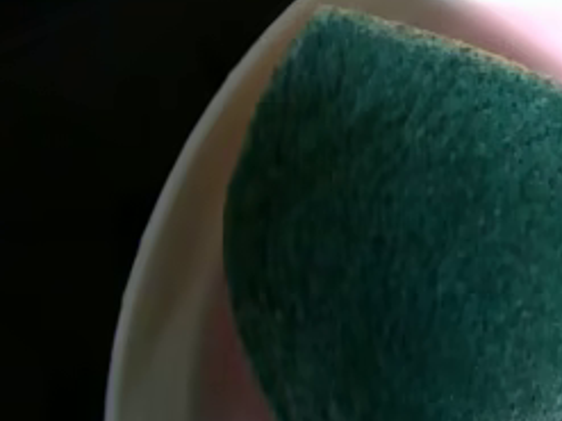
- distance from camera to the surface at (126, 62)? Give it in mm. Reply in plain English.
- The depth of the surface at (126, 62) is 128 mm.
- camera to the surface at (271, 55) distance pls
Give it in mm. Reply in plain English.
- In this image, the depth of the surface at (271, 55) is roughly 113 mm.
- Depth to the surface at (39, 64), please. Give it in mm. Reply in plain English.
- From where the picture was taken, the surface at (39, 64) is about 127 mm away.
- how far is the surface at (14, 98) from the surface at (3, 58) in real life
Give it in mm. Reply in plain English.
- The direct distance between the surface at (3, 58) and the surface at (14, 98) works out to 7 mm.
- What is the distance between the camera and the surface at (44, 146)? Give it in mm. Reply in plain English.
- The surface at (44, 146) is at a depth of 126 mm.
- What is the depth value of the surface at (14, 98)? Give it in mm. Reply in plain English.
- From where the picture was taken, the surface at (14, 98) is about 126 mm away.
